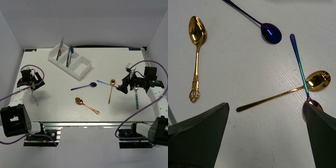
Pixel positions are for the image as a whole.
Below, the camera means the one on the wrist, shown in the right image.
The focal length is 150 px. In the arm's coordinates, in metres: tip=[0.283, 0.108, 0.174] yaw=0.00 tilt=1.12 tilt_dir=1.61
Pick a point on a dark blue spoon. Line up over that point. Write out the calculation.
Dark blue spoon: pixel (270, 33)
Going straight down, the gripper lands at: (274, 116)
Error right in the image ≈ -0.011 m
Error up in the image ≈ 0.187 m
Image right, in the arm's axes = (cos(yaw), sin(yaw)) = (cos(0.00), sin(0.00)) = (1.000, 0.000)
Image up, in the arm's axes = (-sin(yaw), cos(yaw)) = (0.000, 1.000)
Move = error right × image right + error up × image up = -0.011 × (1.000, 0.000) + 0.187 × (0.000, 1.000) = (-0.011, 0.187) m
New position = tip + move = (0.283, 0.108) + (-0.011, 0.187) = (0.272, 0.295) m
Distance to move = √((-0.011)² + 0.187²) = 0.187 m
Already lined up (within 0.02 m)? 0.187 ≥ 0.02, so no
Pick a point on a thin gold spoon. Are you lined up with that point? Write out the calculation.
Thin gold spoon: pixel (276, 96)
Going straight down, the gripper lands at: (274, 116)
Error right in the image ≈ 0.003 m
Error up in the image ≈ 0.041 m
Image right, in the arm's axes = (cos(yaw), sin(yaw)) = (cos(0.00), sin(0.00)) = (1.000, 0.000)
Image up, in the arm's axes = (-sin(yaw), cos(yaw)) = (0.000, 1.000)
Move = error right × image right + error up × image up = 0.003 × (1.000, 0.000) + 0.041 × (0.000, 1.000) = (0.003, 0.041) m
New position = tip + move = (0.283, 0.108) + (0.003, 0.041) = (0.286, 0.149) m
Distance to move = √(0.003² + 0.041²) = 0.041 m
Lined up (within 0.02 m)? 0.041 ≥ 0.02, so no
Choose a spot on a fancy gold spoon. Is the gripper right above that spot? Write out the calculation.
Fancy gold spoon: pixel (196, 33)
Going straight down, the gripper lands at: (274, 116)
Error right in the image ≈ -0.187 m
Error up in the image ≈ 0.190 m
Image right, in the arm's axes = (cos(yaw), sin(yaw)) = (cos(0.00), sin(0.00)) = (1.000, 0.000)
Image up, in the arm's axes = (-sin(yaw), cos(yaw)) = (0.000, 1.000)
Move = error right × image right + error up × image up = -0.187 × (1.000, 0.000) + 0.190 × (0.000, 1.000) = (-0.187, 0.190) m
New position = tip + move = (0.283, 0.108) + (-0.187, 0.190) = (0.096, 0.298) m
Distance to move = √((-0.187)² + 0.190²) = 0.267 m
Lined up (within 0.02 m)? 0.267 ≥ 0.02, so no
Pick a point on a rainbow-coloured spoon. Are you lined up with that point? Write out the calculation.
Rainbow-coloured spoon: pixel (299, 62)
Going straight down, the gripper lands at: (274, 116)
Error right in the image ≈ 0.053 m
Error up in the image ≈ 0.117 m
Image right, in the arm's axes = (cos(yaw), sin(yaw)) = (cos(0.00), sin(0.00)) = (1.000, 0.000)
Image up, in the arm's axes = (-sin(yaw), cos(yaw)) = (0.000, 1.000)
Move = error right × image right + error up × image up = 0.053 × (1.000, 0.000) + 0.117 × (0.000, 1.000) = (0.053, 0.117) m
New position = tip + move = (0.283, 0.108) + (0.053, 0.117) = (0.336, 0.225) m
Distance to move = √(0.053² + 0.117²) = 0.128 m
Lined up (within 0.02 m)? 0.128 ≥ 0.02, so no
